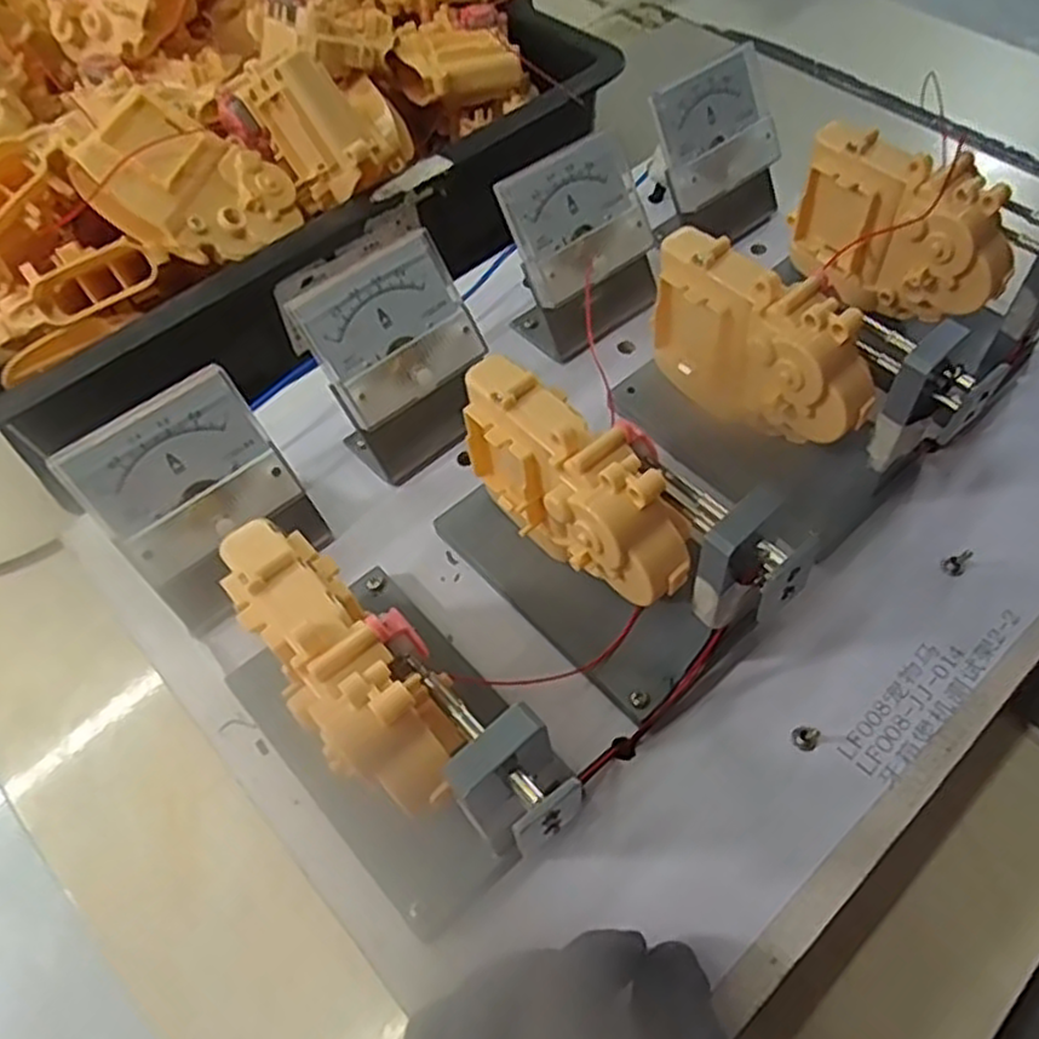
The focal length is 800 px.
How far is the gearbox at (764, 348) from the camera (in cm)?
31.6
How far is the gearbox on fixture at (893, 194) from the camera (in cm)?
34.6
